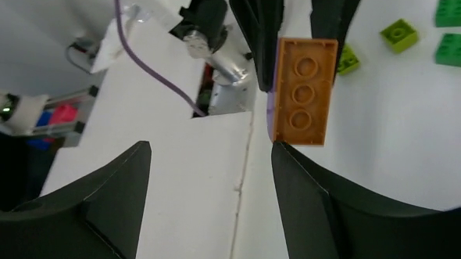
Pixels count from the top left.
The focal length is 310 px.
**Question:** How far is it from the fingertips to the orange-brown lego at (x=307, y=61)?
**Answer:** about 76 mm

